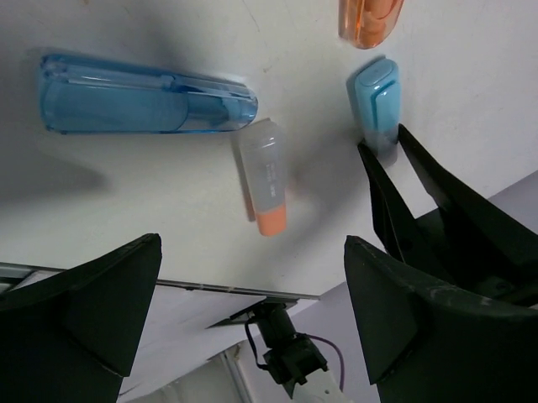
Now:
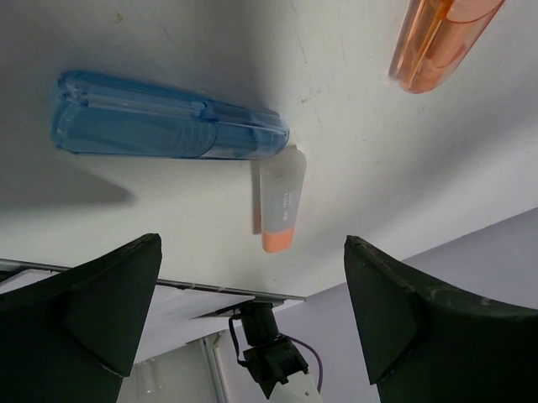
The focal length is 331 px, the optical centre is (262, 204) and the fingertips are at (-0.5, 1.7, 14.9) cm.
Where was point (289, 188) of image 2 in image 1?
[270, 158]
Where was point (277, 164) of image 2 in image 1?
[254, 135]
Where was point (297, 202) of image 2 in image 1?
[281, 176]
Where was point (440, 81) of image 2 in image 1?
[386, 32]
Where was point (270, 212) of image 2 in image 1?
[257, 190]
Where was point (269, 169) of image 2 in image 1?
[247, 141]
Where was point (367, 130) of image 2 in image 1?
[334, 96]
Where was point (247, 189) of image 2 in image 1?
[232, 169]
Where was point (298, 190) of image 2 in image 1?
[279, 161]
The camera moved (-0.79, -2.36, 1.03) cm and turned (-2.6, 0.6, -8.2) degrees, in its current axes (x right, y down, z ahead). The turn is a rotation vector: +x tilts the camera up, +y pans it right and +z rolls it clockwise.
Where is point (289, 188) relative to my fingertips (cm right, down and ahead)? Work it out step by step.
Match in image 1: (270, 158)
Lens distortion: small
Corrected for the turn = (270, 158) rotated by (2.6, -0.6, 8.2) degrees = (274, 144)
Shift in y = 144 - 188 = -44 px
Pixels from centre = 144 - 204 = -60 px
Depth = (focal length · move down - pixels from centre · move ahead) / shift = (331 · (-2.36) - (-60) · 1.03) / (-44) = (-781.16 - (-61.8)) / (-44) = -719.36 / (-44) = 16.3 cm
Right of the camera = (x - centre x) · depth / focal length = (289 - 262) · 16.3 / 331 = 1.3 cm
Down from the camera = (y - centre y) · depth / focal length = (188 - 204) · 16.3 / 331 = -0.8 cm
From the fingertips = (right, down, depth) - fingertips = (1.3, -0.8, 16.3) - (-0.5, 1.7, 14.9) = (1.8, -2.5, 1.4) cm
Between the fingers? no
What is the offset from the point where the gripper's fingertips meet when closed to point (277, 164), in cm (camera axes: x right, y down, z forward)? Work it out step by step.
Match in image 1: (254, 135)
Lens distortion: small
Corrected for the turn = (254, 135) rotated by (2.6, -0.6, 8.2) degrees = (262, 119)
Shift in y = 119 - 164 = -45 px
Pixels from centre = 119 - 204 = -85 px
Depth = (focal length · move down - pixels from centre · move ahead) / shift = (331 · (-2.36) - (-85) · 1.03) / (-45) = (-781.16 - (-87.55)) / (-45) = -693.61 / (-45) = 15.4 cm
Right of the camera = (x - centre x) · depth / focal length = (277 - 262) · 15.4 / 331 = 0.7 cm
Down from the camera = (y - centre y) · depth / focal length = (164 - 204) · 15.4 / 331 = -1.9 cm
From the fingertips = (right, down, depth) - fingertips = (0.7, -1.9, 15.4) - (-0.5, 1.7, 14.9) = (1.2, -3.6, 0.5) cm
Between the fingers? no
